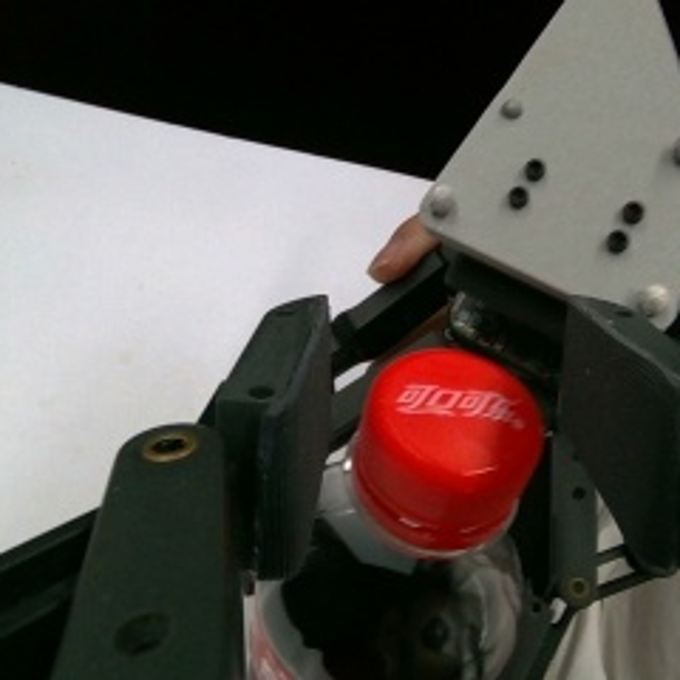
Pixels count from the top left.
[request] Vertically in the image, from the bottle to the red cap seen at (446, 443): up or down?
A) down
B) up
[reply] B
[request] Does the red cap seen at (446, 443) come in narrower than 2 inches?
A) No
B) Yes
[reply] B
